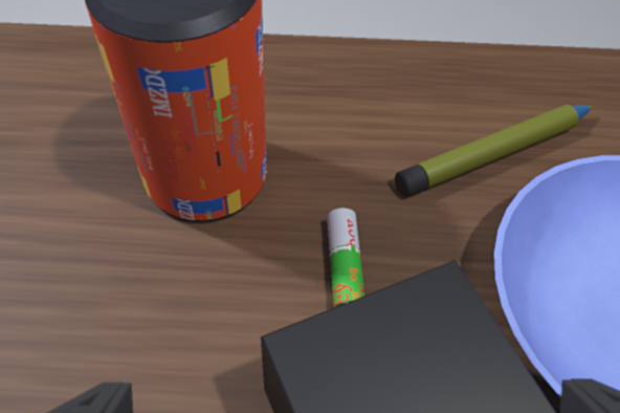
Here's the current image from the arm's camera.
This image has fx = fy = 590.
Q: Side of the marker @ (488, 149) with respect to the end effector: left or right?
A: Right.
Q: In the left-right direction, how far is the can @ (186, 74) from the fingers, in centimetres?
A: 5.1 cm left.
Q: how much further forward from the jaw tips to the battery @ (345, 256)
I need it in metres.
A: 0.143 m.
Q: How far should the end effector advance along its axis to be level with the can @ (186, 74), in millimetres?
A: 94 mm.
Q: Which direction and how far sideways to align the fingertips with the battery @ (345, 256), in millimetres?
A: 12 mm right.
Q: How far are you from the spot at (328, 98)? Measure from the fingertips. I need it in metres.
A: 0.243 m.
